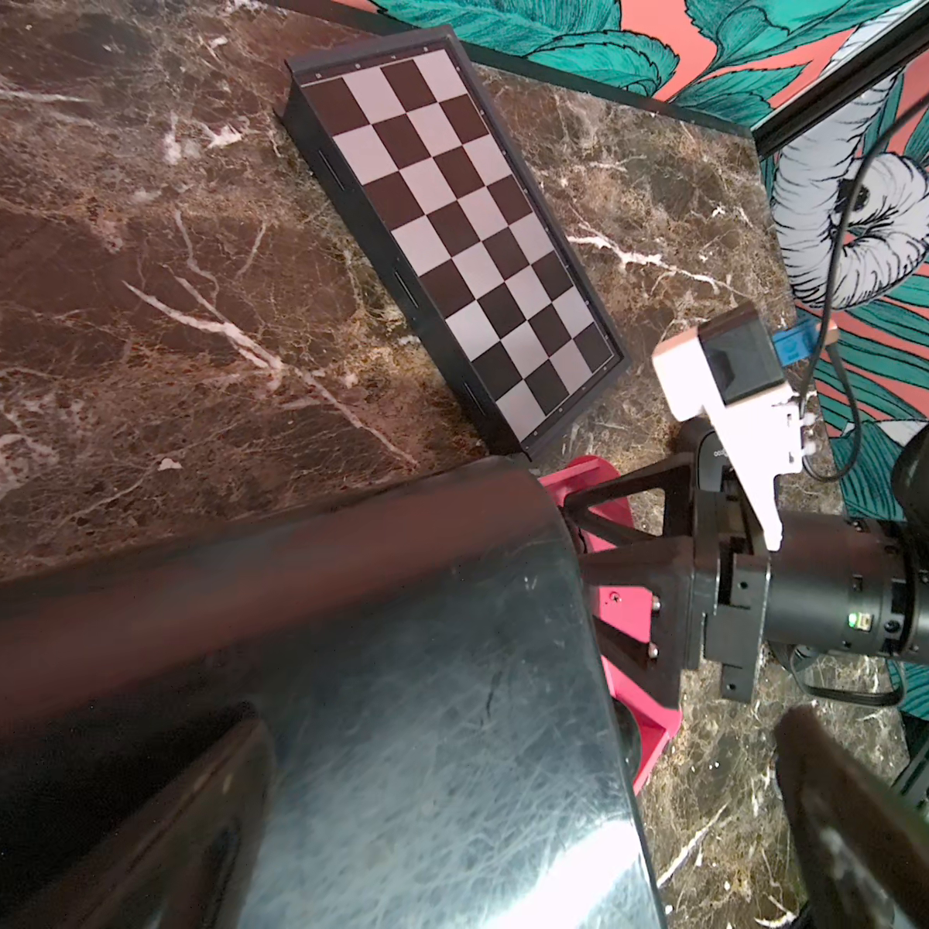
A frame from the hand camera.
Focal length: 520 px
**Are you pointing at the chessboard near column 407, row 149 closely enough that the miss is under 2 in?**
No.

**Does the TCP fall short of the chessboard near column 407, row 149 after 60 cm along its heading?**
No.

